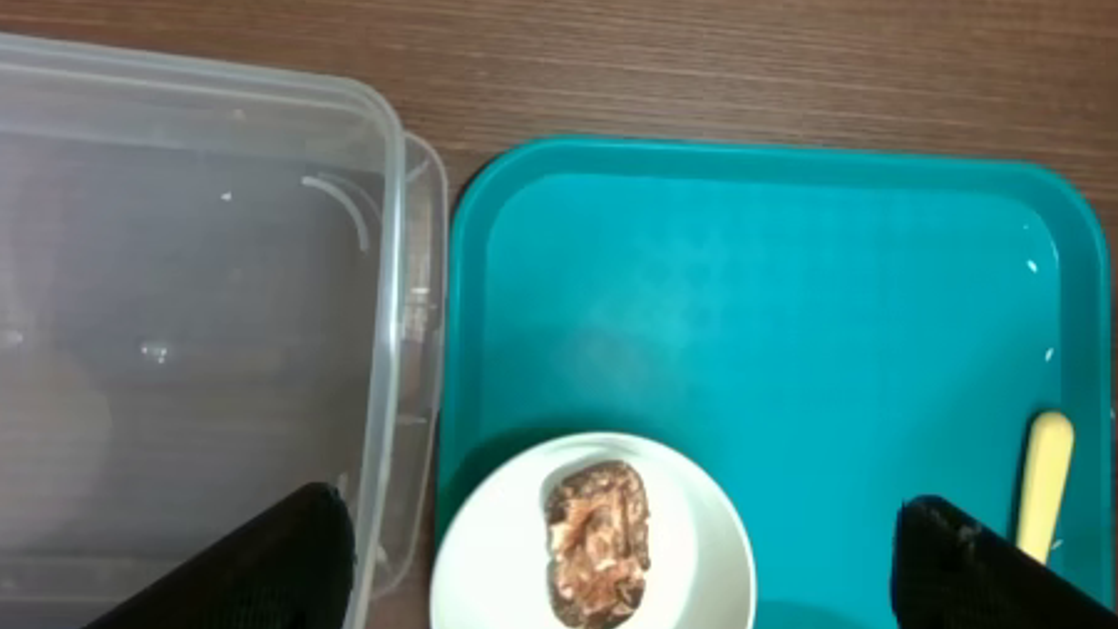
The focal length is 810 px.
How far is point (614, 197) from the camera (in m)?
0.35
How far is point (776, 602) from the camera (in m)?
0.35
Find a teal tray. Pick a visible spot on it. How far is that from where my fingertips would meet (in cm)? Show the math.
Where the fingertips would meet: pixel (617, 526), depth ≈ 9.5 cm
Teal tray: pixel (818, 314), depth ≈ 36.4 cm
Ahead = object depth − fingertip depth = 36.4 − 9.5 = 26.9 cm
Right of the fingertips ≈ 8.8 cm
Down from the fingertips ≈ -0.1 cm
Distance = √(ahead² + right² + down²) = √(26.9² + 8.8² + (-0.1)²) = 28.3 cm
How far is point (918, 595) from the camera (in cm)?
8.9
